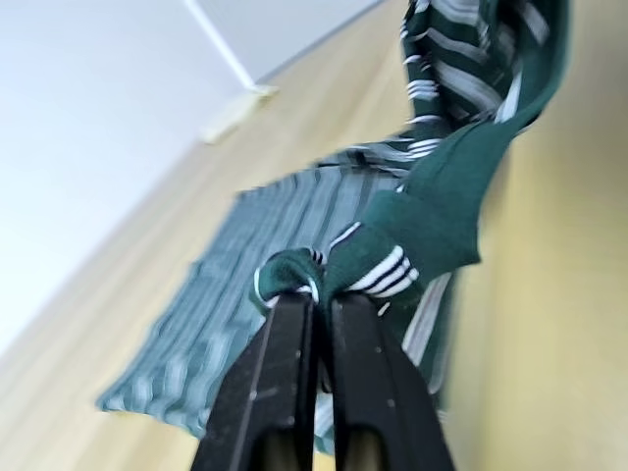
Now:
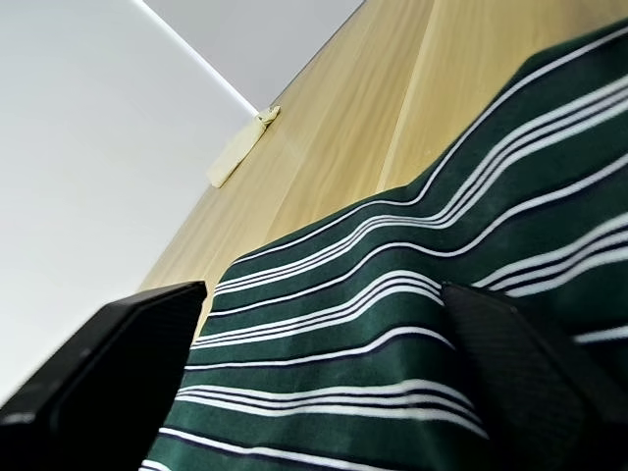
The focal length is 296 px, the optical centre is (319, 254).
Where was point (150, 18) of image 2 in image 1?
out of view
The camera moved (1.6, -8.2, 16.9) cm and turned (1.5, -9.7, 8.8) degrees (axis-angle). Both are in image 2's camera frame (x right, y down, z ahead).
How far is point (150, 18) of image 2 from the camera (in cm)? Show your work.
Match in image 1: out of view, so can't triangulate
Depth by eye ≈ 70.1 cm
